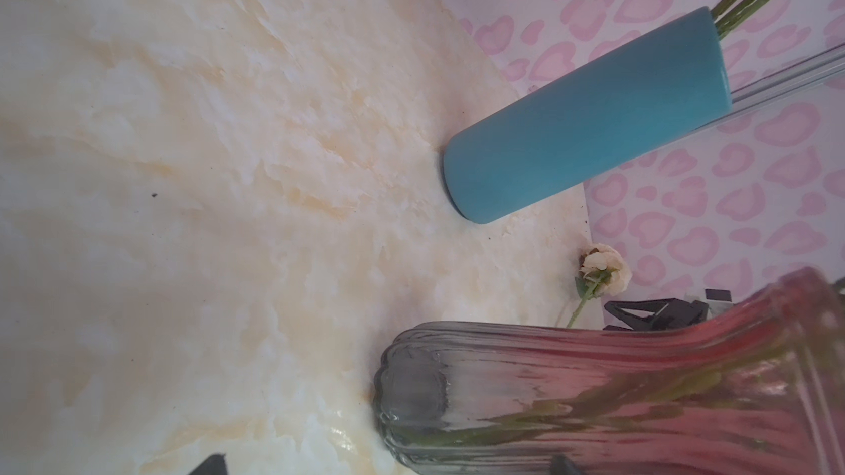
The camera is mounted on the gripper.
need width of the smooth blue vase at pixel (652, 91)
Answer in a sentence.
The true width of the smooth blue vase at pixel (652, 91) is 8 cm.

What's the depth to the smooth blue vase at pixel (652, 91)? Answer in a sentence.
The smooth blue vase at pixel (652, 91) has a depth from the camera of 24 cm.

